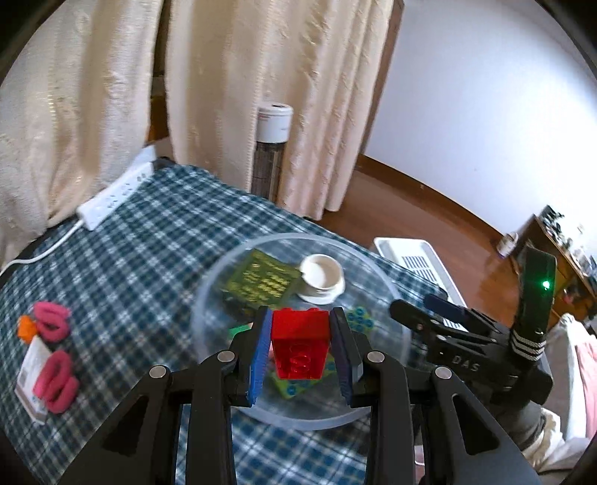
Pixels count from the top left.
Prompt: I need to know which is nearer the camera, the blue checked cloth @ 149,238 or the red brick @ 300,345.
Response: red brick

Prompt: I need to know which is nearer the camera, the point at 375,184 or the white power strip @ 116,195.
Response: white power strip @ 116,195

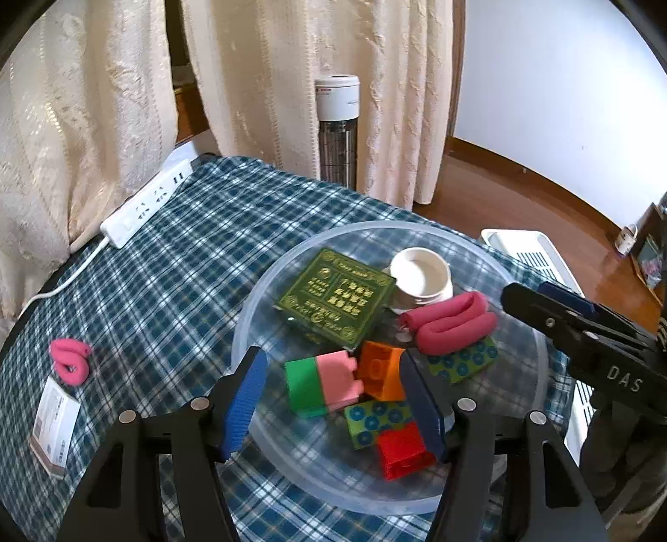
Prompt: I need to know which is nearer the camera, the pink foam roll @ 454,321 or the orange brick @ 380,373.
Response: orange brick

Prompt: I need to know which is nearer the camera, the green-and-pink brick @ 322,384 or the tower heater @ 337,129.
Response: green-and-pink brick

